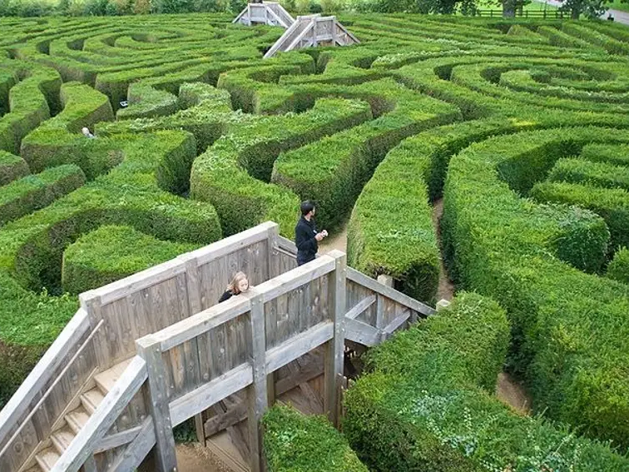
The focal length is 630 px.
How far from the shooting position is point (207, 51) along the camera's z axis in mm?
29720

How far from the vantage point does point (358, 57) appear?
27.4m

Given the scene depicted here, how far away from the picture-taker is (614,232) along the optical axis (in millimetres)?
13992

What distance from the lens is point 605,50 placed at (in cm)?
3008

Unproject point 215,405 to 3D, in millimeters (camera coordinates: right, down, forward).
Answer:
(-1762, 3006, 11126)

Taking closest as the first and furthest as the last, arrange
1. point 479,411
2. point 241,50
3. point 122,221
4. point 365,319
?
point 479,411, point 365,319, point 122,221, point 241,50

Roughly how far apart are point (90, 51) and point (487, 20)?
22.8m

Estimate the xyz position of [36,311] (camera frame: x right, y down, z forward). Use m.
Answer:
(-4.74, 1.29, 10.53)

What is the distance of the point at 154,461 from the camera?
8.81 metres

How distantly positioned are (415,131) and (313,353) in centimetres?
990

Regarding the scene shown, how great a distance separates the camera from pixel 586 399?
8.80 meters

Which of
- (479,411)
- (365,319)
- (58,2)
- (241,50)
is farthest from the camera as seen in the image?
(58,2)

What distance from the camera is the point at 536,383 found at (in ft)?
34.8

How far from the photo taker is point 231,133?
59.8 feet

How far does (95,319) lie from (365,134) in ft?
37.3

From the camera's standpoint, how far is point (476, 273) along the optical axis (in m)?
12.3

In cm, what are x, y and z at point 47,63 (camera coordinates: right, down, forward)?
(-1214, -785, 2817)

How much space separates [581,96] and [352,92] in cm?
757

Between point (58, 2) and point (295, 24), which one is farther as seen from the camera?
point (58, 2)

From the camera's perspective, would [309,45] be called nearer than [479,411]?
No

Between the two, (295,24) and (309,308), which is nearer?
(309,308)

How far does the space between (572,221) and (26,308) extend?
1052 centimetres

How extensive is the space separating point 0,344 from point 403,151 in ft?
35.8
